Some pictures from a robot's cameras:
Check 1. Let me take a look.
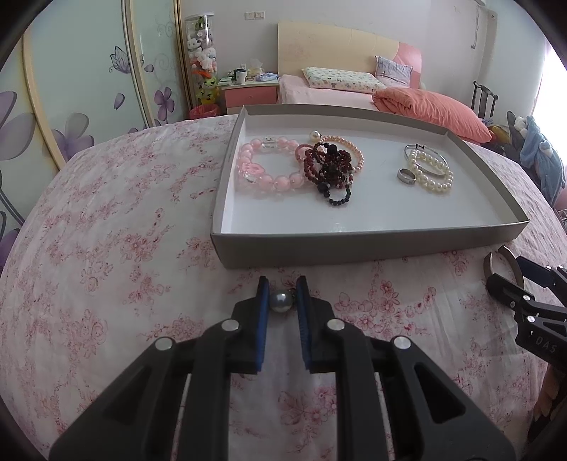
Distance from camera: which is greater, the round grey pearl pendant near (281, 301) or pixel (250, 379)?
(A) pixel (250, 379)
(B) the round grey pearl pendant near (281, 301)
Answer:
(B) the round grey pearl pendant near (281, 301)
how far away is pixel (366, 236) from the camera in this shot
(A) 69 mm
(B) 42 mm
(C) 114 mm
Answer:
(C) 114 mm
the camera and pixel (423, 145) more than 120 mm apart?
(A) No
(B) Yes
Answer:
(B) Yes
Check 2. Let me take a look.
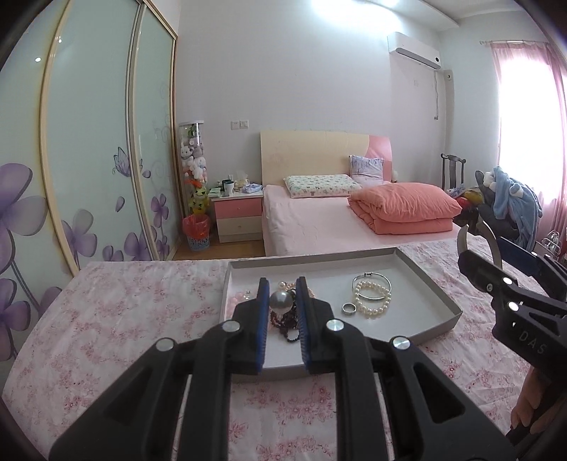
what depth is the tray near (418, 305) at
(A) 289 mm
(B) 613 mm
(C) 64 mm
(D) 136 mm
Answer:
(A) 289 mm
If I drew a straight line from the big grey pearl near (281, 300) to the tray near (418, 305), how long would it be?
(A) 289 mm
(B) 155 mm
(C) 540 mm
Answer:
(A) 289 mm
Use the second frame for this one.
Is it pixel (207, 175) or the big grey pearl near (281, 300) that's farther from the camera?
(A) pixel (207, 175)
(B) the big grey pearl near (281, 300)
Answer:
(A) pixel (207, 175)
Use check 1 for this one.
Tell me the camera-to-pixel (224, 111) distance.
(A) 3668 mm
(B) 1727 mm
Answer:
(B) 1727 mm
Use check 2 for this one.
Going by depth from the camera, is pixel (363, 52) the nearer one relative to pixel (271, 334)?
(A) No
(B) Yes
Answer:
(A) No
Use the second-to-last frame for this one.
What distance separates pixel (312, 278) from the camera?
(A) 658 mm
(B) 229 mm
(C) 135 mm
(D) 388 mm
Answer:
(C) 135 mm
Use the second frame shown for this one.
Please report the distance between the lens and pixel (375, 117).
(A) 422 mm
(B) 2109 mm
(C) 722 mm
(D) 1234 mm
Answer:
(B) 2109 mm
